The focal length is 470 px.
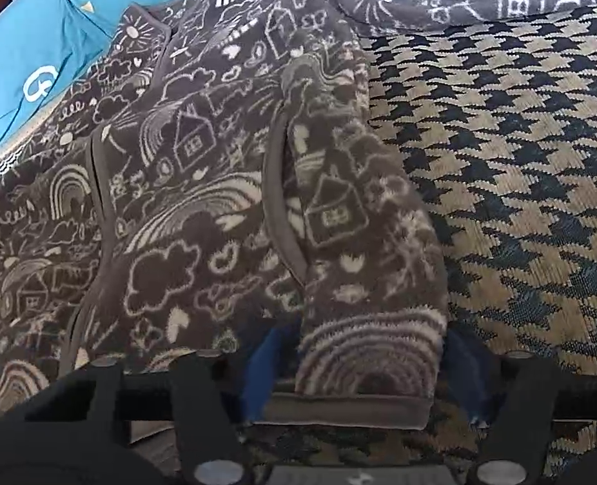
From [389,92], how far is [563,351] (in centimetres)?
17.8

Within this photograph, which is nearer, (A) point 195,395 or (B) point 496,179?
(A) point 195,395

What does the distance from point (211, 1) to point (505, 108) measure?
1.197ft

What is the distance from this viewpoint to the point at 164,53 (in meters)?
0.454

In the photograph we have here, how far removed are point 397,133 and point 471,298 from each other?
0.106m

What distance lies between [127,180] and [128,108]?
155 mm

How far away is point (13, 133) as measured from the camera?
0.648 meters

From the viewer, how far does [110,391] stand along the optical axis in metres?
0.078

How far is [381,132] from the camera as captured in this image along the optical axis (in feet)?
0.803

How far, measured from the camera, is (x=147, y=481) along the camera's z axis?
0.180 feet

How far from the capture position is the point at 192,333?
0.668ft

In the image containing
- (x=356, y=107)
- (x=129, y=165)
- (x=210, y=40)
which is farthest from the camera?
(x=210, y=40)

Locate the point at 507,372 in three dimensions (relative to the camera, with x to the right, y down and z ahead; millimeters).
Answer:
(40, 26, 85)

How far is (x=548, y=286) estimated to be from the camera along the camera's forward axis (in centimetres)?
15.4

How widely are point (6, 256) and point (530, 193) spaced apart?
1.223 feet

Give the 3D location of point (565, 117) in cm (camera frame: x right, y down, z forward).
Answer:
(11.9, -5.6, 18.7)

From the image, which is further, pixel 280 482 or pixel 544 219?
pixel 544 219

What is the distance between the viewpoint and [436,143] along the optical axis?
21.7cm

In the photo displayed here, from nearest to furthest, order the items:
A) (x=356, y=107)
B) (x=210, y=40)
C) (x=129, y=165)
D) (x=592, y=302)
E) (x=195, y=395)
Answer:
(x=195, y=395) < (x=592, y=302) < (x=356, y=107) < (x=129, y=165) < (x=210, y=40)

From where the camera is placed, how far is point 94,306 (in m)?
0.235

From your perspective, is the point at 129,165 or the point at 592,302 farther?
the point at 129,165

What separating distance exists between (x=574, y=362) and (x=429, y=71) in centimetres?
18.4

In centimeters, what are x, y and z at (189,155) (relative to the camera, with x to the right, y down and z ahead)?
(-6.9, -5.4, 29.5)
